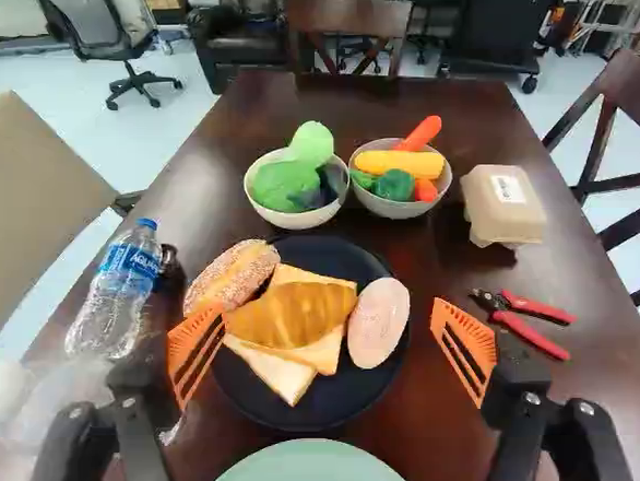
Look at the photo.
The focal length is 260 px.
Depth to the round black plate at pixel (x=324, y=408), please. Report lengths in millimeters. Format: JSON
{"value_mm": 268}

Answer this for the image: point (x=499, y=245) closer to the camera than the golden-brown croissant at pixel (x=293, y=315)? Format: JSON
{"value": false}

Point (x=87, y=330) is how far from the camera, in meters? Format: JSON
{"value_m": 0.284}

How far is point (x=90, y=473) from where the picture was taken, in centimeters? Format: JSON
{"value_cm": 9.2}

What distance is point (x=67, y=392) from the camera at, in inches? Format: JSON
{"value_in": 11.4}

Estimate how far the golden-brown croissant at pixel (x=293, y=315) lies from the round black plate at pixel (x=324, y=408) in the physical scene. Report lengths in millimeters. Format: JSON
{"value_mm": 109}

